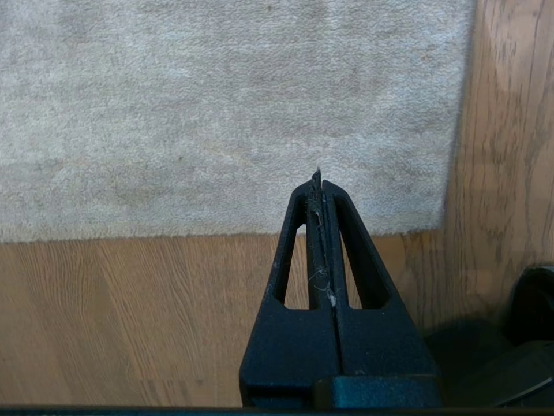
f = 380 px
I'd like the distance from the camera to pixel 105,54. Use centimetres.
~43.2 cm

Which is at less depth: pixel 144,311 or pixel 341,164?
pixel 341,164

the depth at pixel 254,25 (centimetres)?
~41.1 cm

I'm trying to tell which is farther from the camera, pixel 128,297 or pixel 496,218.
pixel 128,297

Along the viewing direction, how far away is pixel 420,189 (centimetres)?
~47.0 cm

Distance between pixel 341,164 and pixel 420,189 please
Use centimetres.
~10.7 cm

